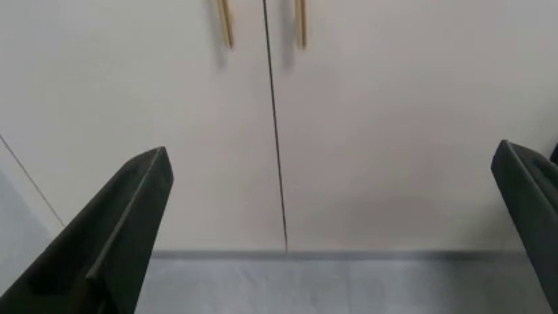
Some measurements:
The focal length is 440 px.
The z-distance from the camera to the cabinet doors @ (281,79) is 54.4 centimeters.
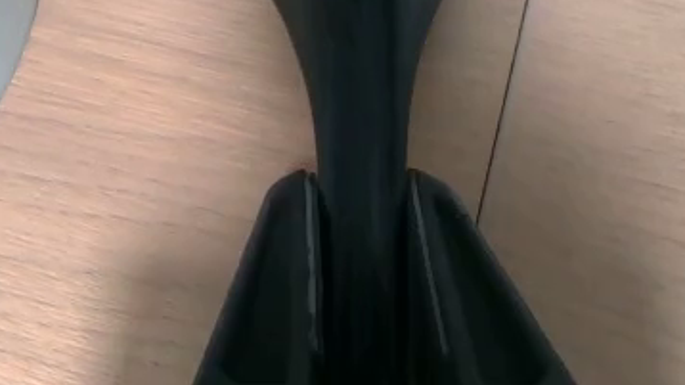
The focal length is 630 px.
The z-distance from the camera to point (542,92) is 15.2 centimeters.
